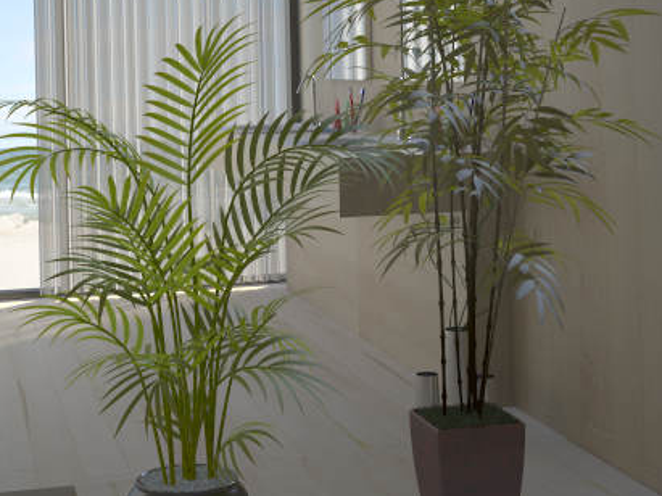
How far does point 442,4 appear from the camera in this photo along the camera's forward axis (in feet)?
10.3

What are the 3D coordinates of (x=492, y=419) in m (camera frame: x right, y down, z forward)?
(0.35, 0.37, 3.23)

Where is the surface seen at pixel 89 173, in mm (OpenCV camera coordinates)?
(-1109, -343, 6535)

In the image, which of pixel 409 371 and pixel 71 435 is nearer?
pixel 71 435

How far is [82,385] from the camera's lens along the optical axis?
4835 millimetres

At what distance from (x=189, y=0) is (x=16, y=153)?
34.3ft

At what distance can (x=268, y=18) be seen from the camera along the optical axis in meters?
6.62

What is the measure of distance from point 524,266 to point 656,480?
876mm

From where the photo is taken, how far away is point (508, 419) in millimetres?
3233

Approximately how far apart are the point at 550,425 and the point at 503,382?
0.91ft

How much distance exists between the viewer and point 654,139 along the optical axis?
344 centimetres

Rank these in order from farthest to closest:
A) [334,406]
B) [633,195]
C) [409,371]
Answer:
[409,371]
[334,406]
[633,195]

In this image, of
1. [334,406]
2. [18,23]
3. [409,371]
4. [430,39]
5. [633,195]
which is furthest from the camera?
[18,23]

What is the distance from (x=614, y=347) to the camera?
12.3 feet

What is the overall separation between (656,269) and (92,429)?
1.74 meters

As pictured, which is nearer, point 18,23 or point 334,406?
point 334,406

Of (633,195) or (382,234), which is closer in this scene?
(633,195)

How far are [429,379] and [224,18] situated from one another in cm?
286

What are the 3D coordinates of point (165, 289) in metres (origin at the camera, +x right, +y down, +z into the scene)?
(-0.33, 0.08, 2.85)

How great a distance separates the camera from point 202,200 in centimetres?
667

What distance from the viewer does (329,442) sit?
409 cm

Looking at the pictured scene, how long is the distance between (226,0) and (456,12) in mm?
3775

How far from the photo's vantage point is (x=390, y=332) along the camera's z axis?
17.0 ft
